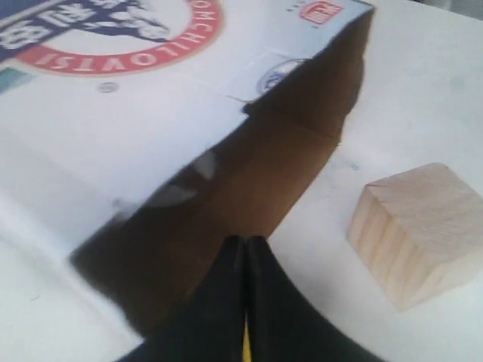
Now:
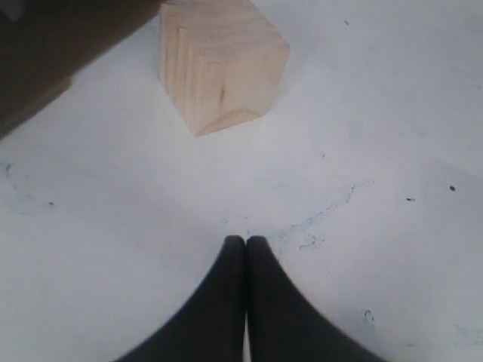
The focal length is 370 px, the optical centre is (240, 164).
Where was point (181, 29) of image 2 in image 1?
[395, 218]
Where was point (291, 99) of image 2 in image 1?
out of view
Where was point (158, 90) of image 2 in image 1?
[348, 253]
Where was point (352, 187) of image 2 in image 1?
out of view
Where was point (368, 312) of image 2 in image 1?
out of view
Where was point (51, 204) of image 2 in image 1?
out of view
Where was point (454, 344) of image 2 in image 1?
out of view
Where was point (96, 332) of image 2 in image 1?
out of view
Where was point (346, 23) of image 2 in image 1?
out of view
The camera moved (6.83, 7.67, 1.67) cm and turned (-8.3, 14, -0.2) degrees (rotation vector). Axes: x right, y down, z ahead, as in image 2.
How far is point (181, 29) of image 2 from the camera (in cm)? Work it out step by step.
Same point in image 1: (395, 218)
Lens distortion: small
With the camera's turn undone = (395, 218) rotated by (8.3, -14, 0.2) degrees = (296, 162)
Disparity in y = 162 - 29 = 133 px
Pixels from centre = 162 - 164 = -2 px
Depth = (focal length * move down - pixels from centre * move ahead) / disparity = (370 * 7.67 - (-2) * 1.67) / 133 = (2837.9 - (-3.34)) / 133 = 2841.24 / 133 = 21.4 cm
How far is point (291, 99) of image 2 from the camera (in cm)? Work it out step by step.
Same point in image 1: out of view, so can't triangulate
Estimated depth: about 29.4 cm
